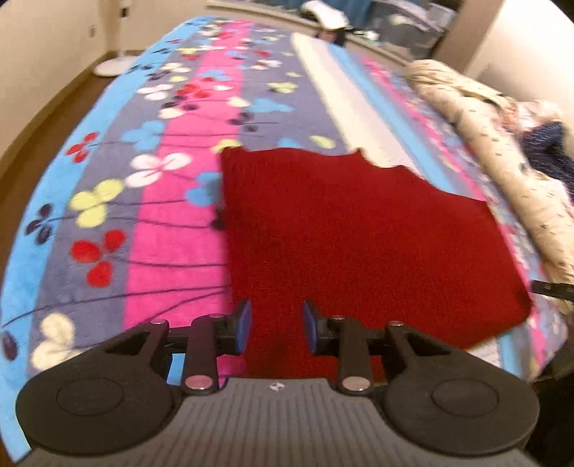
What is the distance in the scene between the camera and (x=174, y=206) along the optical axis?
0.883ft

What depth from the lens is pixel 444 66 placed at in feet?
3.408

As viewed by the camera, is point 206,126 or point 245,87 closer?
point 206,126

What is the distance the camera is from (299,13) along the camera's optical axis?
5.096 feet

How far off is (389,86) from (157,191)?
1164mm

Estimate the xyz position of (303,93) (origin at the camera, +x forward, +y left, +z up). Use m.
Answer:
(0.572, -0.056, 0.351)

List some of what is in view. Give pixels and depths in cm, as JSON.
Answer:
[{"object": "flowered striped bed cover", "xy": [172, 244], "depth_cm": 24.2}, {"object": "dark red knitted garment", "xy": [358, 233], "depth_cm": 30.5}]

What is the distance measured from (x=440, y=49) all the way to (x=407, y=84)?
1107 mm

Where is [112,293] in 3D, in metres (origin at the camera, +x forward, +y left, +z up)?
(0.195, 0.144, -0.045)

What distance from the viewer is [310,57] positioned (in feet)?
2.781

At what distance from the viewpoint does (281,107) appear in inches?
19.26

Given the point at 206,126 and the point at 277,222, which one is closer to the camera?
the point at 277,222

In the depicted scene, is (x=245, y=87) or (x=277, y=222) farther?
(x=245, y=87)

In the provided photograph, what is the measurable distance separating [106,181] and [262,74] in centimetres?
50.5

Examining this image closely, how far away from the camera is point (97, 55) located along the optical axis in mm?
1229

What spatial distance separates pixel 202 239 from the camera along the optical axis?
255mm

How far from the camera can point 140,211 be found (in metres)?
0.251

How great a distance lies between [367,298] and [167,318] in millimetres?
190
